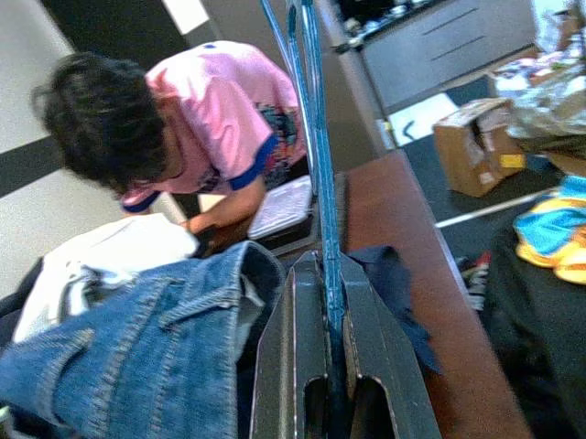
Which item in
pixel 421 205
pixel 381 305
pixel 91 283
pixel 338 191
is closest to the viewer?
pixel 381 305

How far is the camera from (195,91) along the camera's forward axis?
68.4cm

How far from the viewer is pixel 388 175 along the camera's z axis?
645 mm

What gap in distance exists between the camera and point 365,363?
6.7 centimetres

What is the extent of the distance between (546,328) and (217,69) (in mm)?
675

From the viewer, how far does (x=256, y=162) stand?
2.518 feet

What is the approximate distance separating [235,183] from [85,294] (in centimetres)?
41.4

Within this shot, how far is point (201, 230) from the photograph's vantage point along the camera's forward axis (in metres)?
0.829

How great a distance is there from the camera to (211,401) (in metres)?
0.170

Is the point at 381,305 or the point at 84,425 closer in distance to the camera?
the point at 381,305

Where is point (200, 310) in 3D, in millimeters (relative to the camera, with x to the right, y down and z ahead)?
(-51, 54, 206)

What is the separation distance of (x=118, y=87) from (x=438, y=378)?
592mm

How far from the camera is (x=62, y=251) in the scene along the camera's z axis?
44.8 centimetres

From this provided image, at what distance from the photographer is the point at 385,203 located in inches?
22.20

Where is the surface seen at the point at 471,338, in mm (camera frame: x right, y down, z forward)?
(143, 101, 299)

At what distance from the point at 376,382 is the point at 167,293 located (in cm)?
18.5

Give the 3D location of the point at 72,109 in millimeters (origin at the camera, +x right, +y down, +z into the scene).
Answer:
(-341, -161, 576)

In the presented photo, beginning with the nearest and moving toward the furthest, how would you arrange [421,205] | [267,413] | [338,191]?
[267,413] < [421,205] < [338,191]

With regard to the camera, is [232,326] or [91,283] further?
[91,283]

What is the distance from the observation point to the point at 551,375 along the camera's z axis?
36.9 cm

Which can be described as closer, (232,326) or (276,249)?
(232,326)

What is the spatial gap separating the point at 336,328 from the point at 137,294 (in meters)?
0.192

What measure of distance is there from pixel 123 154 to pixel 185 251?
0.225 m
